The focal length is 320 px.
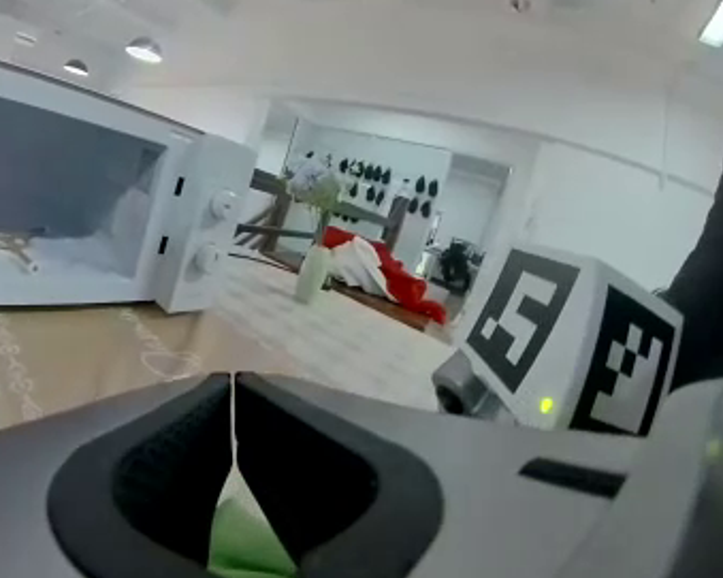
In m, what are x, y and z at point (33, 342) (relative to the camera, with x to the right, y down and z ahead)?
(-0.300, 0.072, 0.205)

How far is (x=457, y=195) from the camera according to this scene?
15.953 feet

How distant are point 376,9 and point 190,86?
2945 millimetres

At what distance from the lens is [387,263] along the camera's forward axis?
3.765 feet

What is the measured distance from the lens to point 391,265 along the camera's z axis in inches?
45.20

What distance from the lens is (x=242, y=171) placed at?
0.38 meters

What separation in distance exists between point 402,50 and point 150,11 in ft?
12.45

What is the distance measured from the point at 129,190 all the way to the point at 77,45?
21.074 ft

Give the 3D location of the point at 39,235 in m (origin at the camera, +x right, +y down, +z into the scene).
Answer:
(-0.462, -0.059, 0.310)

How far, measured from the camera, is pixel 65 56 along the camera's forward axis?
2.91m

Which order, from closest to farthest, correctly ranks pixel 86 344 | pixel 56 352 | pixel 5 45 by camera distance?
pixel 56 352, pixel 86 344, pixel 5 45

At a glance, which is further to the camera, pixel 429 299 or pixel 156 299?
pixel 429 299

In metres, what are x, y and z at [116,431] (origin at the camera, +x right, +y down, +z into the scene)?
(-0.053, 0.037, 0.059)

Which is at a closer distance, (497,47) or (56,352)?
(56,352)

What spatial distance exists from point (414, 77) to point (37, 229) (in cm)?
359.4

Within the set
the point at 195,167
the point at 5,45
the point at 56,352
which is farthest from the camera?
the point at 5,45

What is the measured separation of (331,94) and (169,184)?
11.866 ft

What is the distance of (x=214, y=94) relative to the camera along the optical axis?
380.8 centimetres

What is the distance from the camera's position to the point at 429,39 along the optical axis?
292.9 centimetres

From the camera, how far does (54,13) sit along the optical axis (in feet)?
7.38

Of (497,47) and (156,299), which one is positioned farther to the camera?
(497,47)

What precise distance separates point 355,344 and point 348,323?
0.10 metres

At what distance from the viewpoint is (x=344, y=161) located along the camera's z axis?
203.24 inches
